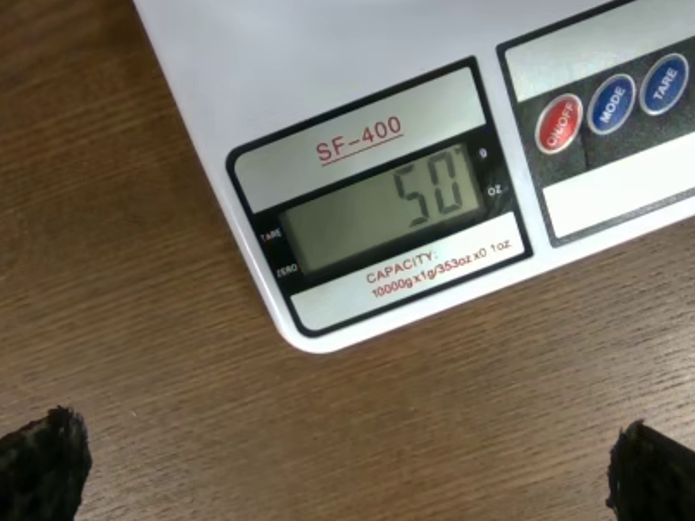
How deep is the scale at x=471, y=106 relative to the fingertips, in the gripper's pointing direction? Measure in millimetres. A rough figure will do. Answer in a sentence.
Depth-wise, along the approach, the scale at x=471, y=106 lies in front of the fingers by 76 mm.
Does the scale at x=471, y=106 lie on the left-hand or right-hand side of the gripper? Answer in a sentence.
Aligning the TCP with the scale at x=471, y=106 requires a shift to the right.
Is the gripper going to be short of the red button at x=563, y=114 even after moving 140 mm in the direction it points?
No.
how far sideways is the red button at x=563, y=114 from the tool tip
Measure in millimetres. A rough figure will do. Answer in a sentence.
The horizontal offset in the image from the tool tip to the red button at x=563, y=114 is 54 mm right.
To aim the TCP right at the red button at x=563, y=114, is that up or down in the image? Answer in a sentence.
In the gripper's camera frame, the direction toward the red button at x=563, y=114 is up.
